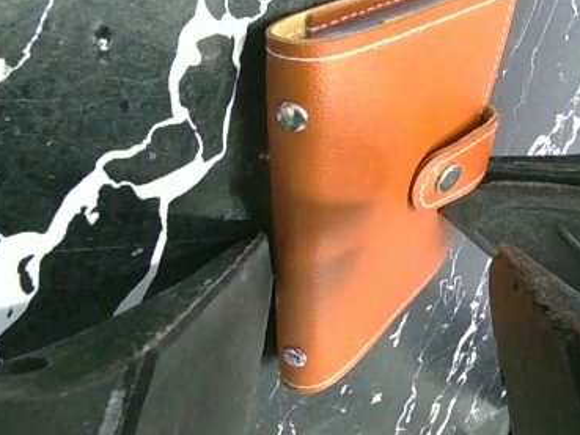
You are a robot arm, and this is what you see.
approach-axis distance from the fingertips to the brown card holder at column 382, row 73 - 0.020 m
